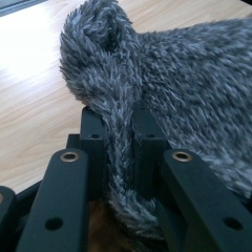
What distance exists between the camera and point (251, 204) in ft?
0.218

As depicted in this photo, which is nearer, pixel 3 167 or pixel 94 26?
pixel 94 26

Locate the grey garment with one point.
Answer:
(213, 85)

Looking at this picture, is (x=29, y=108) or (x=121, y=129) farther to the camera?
(x=29, y=108)

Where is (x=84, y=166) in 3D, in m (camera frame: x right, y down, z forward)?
(-0.013, 0.012, 0.069)

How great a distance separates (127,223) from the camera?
0.274 ft

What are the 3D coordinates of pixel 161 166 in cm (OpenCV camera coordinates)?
(1.1, 1.3, 7.7)

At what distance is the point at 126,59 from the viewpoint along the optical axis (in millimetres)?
107

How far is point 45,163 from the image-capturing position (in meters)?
0.230

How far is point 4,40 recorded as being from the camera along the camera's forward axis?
1.102 feet

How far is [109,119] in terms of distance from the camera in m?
0.095

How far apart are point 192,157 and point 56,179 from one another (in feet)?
0.144

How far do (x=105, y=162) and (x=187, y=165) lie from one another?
3.0 cm

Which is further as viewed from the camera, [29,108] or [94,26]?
[29,108]

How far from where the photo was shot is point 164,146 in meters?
0.084

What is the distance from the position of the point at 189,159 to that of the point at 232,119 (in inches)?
2.79

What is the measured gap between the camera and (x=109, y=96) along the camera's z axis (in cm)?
9.9

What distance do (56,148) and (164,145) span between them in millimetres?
182
